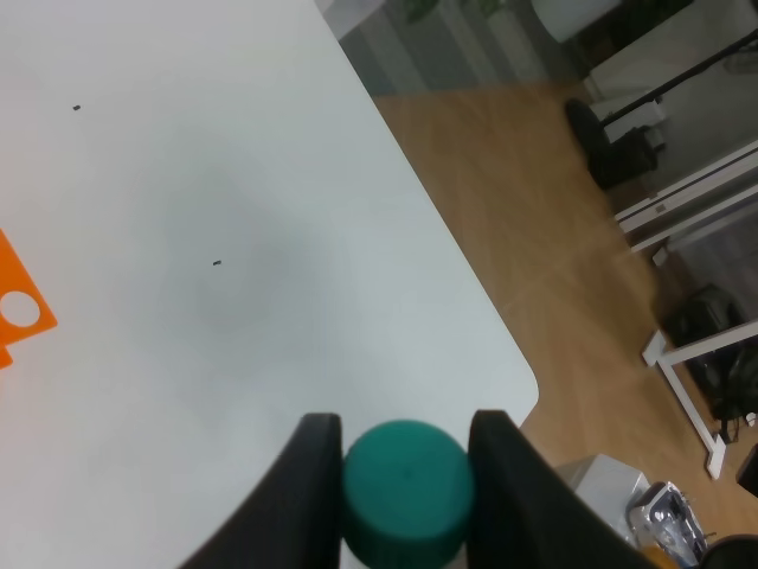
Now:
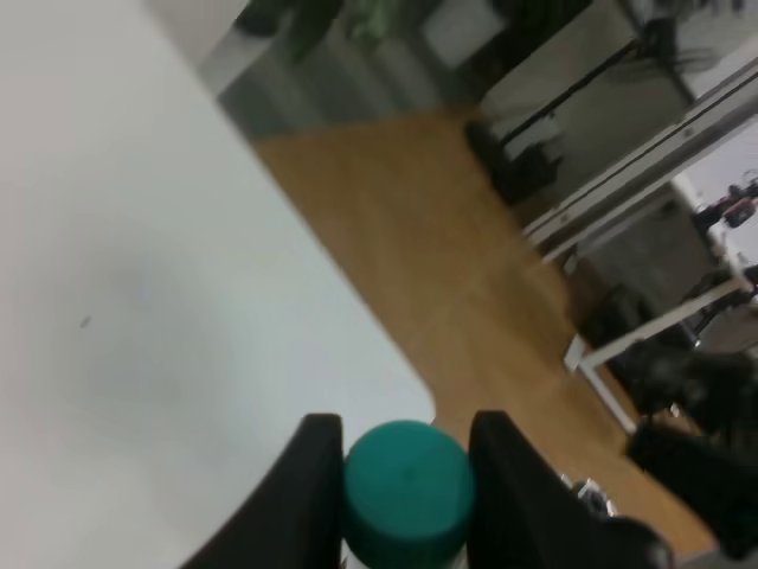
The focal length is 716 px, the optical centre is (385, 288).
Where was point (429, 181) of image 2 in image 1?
[524, 157]
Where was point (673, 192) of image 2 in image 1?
out of view
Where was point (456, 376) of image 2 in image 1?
[532, 357]
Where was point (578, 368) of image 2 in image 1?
[657, 364]
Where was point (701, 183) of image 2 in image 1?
out of view
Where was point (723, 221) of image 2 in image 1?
out of view
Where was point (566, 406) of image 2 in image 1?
[641, 401]
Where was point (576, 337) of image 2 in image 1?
[657, 332]
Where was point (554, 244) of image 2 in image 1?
[646, 234]
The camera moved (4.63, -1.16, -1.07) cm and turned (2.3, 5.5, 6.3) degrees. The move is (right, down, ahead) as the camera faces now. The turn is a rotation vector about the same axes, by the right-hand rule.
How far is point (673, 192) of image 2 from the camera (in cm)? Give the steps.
In image 1: out of view, so can't triangulate
Estimated depth ≈ 367.6 cm
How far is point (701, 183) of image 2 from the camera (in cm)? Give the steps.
In image 1: out of view, so can't triangulate
Estimated depth ≈ 338.9 cm
